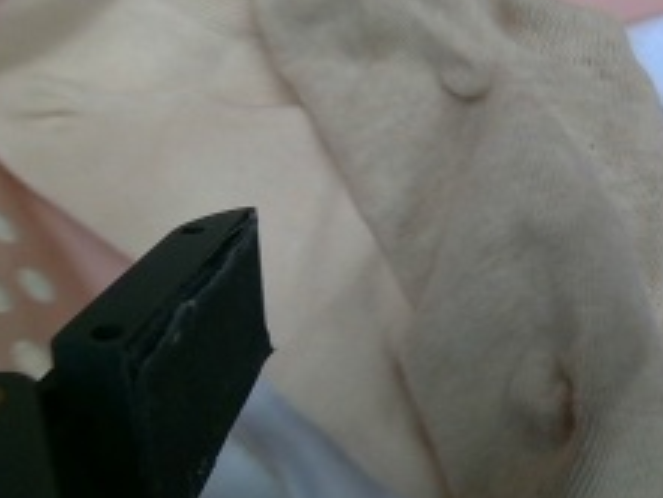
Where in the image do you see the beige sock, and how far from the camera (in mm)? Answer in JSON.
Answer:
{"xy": [493, 229], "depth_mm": 125}

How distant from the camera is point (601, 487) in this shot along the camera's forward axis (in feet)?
0.34

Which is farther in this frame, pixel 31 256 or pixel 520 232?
pixel 31 256

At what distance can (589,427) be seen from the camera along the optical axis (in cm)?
10.5

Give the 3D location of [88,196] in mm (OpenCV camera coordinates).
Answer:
(-56, -13, 165)

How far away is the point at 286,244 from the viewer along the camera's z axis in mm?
156

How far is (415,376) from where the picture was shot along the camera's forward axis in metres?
0.13

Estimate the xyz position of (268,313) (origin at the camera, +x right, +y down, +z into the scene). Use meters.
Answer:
(-0.013, 0.015, 0.155)

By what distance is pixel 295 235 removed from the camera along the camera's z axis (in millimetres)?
155

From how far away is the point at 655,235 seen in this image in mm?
128

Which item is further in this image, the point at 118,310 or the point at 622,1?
the point at 622,1

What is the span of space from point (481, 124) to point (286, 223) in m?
0.05

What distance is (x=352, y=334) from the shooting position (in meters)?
0.15

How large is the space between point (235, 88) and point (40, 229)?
56 millimetres

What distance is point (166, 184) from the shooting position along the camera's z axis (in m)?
0.16

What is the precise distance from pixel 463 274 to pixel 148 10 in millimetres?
100

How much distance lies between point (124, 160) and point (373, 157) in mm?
60

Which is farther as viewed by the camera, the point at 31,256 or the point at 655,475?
the point at 31,256
